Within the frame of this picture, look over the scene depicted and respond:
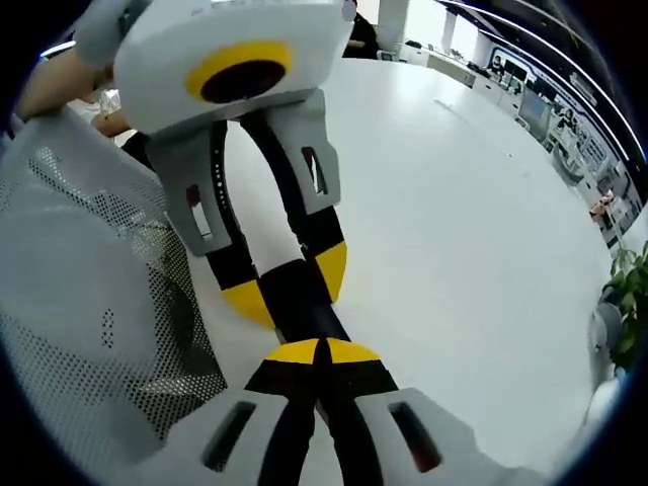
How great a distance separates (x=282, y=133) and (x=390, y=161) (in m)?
0.19

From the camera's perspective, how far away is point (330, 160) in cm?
9.8

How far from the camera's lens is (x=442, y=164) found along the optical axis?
24.4cm

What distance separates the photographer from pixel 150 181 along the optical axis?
16.6 cm

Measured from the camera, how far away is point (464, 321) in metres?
0.14

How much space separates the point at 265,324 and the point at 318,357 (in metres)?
0.05

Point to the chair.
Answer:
(90, 294)

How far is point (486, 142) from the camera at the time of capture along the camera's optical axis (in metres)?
0.31

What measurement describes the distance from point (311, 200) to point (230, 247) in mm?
46

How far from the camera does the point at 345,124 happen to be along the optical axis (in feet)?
0.92

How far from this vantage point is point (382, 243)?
0.18 m

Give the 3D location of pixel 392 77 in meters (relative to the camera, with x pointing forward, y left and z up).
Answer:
(0.471, -0.211, 0.499)

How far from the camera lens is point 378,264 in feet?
0.55

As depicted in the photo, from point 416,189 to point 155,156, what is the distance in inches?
9.06

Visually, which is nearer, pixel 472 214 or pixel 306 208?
pixel 306 208

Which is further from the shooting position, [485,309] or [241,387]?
[485,309]

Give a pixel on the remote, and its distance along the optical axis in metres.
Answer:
(300,300), 0.132 metres

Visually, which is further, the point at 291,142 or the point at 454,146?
the point at 454,146

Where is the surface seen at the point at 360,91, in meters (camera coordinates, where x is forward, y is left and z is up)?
(0.366, -0.083, 0.324)
